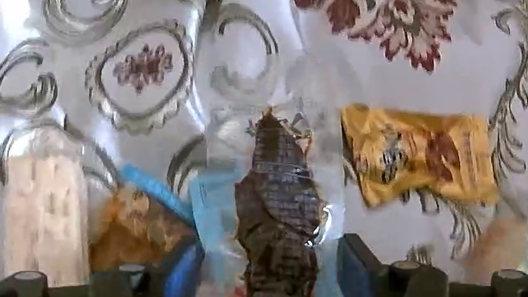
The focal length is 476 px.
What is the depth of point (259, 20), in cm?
28.8
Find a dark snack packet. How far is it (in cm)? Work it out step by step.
Location: (278, 231)
Endpoints: (236, 238), (319, 236)
Size in the image = sqrt((319 - 236)^2 + (238 - 236)^2) = 83 px
Real size ≈ 2.5 cm
Distance = focal length * real size / size in the image = 476 * 2.5 / 83 = 14.3 cm
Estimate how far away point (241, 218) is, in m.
0.145
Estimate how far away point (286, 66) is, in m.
0.280
